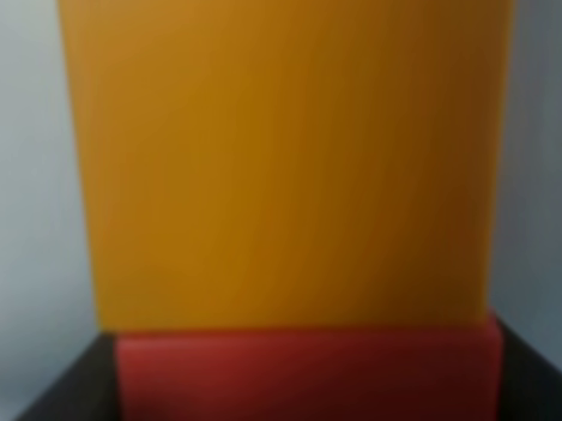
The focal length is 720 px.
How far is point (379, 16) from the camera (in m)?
0.08
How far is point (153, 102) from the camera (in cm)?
7.9
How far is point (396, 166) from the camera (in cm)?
8.1
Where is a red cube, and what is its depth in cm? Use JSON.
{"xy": [308, 372], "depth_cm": 8.9}
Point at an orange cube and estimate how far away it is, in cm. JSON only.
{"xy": [283, 121], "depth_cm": 8.0}
